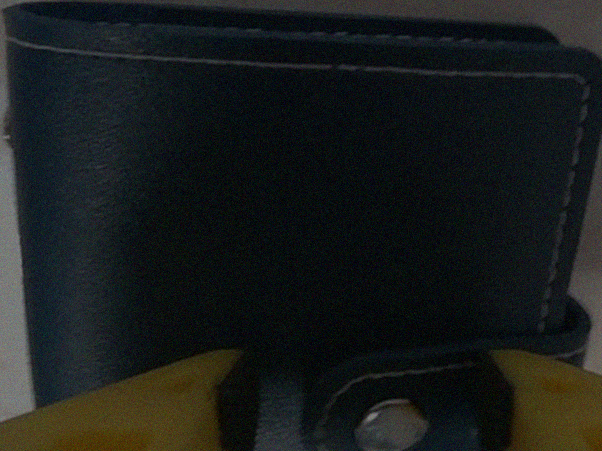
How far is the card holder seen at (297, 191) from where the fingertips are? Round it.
3 cm

